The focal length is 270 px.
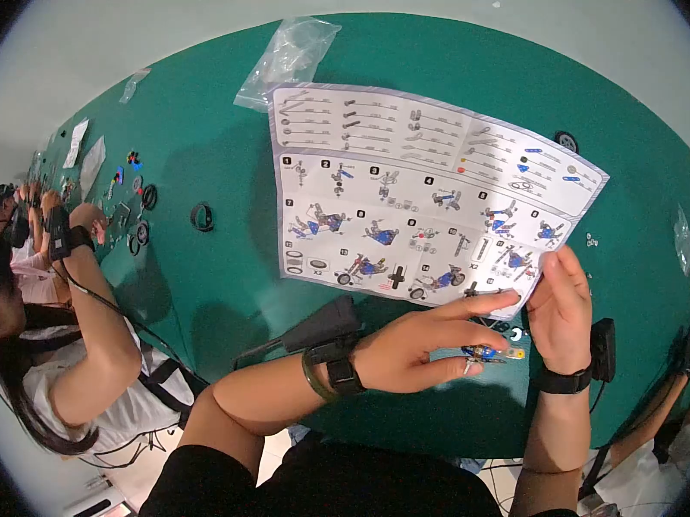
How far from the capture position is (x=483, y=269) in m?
0.201

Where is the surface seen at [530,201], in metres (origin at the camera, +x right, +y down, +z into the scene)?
(0.130, -0.040, 0.150)

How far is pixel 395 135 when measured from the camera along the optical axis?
0.143 metres

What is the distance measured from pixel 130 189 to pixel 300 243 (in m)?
0.428

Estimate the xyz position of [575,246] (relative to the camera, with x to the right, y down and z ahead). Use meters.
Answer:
(0.271, -0.012, 0.225)

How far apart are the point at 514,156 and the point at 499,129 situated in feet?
0.072

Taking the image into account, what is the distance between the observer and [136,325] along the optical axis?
350 millimetres

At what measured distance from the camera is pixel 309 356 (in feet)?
0.727

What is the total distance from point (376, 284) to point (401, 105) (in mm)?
147

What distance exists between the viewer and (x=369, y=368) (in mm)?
209

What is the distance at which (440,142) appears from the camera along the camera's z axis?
138 millimetres

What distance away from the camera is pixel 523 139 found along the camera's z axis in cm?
12.0

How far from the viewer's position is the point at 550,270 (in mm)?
172

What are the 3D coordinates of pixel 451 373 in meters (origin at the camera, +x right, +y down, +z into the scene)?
(0.085, 0.093, 0.188)

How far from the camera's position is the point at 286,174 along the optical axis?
0.570 feet

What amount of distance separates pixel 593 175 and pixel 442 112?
0.391ft
